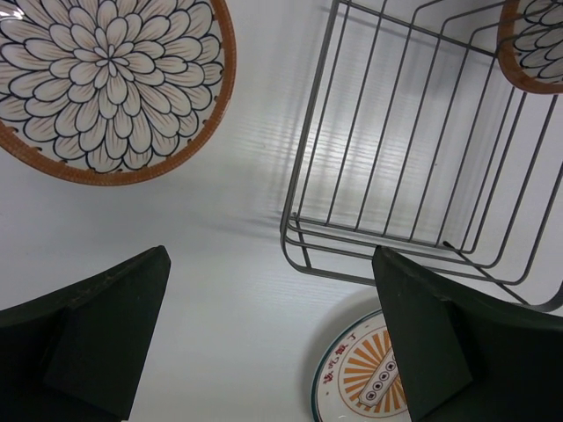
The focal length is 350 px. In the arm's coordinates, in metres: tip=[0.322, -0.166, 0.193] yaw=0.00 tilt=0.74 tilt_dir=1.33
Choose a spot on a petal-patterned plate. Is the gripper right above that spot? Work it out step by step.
Petal-patterned plate: at (116, 87)
Spot straight below the gripper: (236, 201)
Error right in the picture ≈ -0.098 m
Error up in the picture ≈ 0.102 m
Picture right, in the arm's axes = (cos(yaw), sin(yaw)) = (cos(0.00), sin(0.00)) = (1.000, 0.000)
Picture up, in the arm's axes = (-sin(yaw), cos(yaw)) = (0.000, 1.000)
Move = error right × picture right + error up × picture up = -0.098 × (1.000, 0.000) + 0.102 × (0.000, 1.000) = (-0.098, 0.102) m
Goal = tip + move = (0.322, -0.166) + (-0.098, 0.102) = (0.224, -0.064) m
Distance to move = √((-0.098)² + 0.102²) = 0.141 m
Lined up (within 0.02 m)? 0.141 ≥ 0.02, so no
